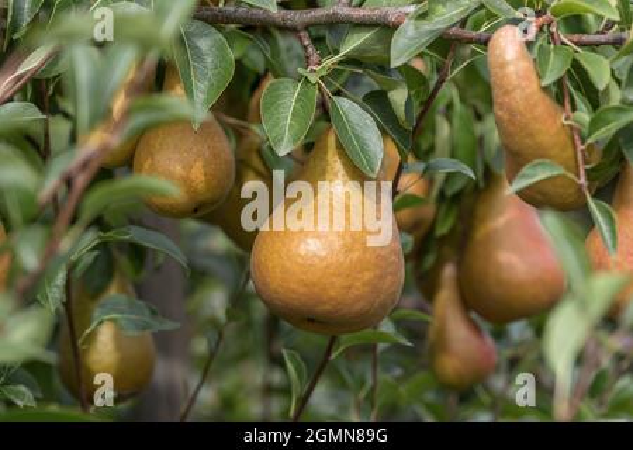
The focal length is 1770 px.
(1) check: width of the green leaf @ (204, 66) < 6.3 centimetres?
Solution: Yes
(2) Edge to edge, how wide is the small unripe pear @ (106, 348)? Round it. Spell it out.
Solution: Eight centimetres
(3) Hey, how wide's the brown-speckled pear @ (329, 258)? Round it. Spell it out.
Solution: Eight centimetres
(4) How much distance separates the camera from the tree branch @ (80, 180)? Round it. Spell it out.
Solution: Sixty-eight centimetres
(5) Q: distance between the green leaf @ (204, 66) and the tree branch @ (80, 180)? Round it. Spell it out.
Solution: Twenty-seven centimetres
